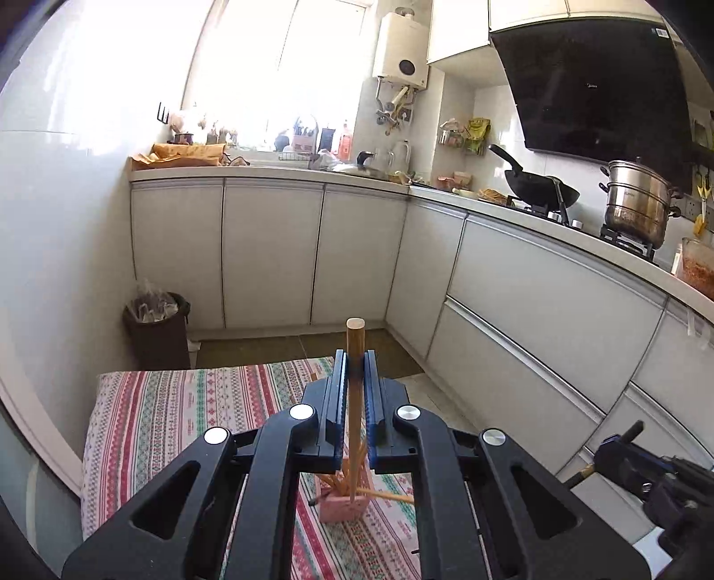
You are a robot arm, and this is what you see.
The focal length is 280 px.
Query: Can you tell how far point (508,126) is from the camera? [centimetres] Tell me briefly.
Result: Roughly 116.8 centimetres.
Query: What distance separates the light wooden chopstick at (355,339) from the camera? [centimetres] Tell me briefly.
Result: That's 11.6 centimetres.
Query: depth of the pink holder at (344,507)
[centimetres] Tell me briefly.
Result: Its depth is about 29.0 centimetres.
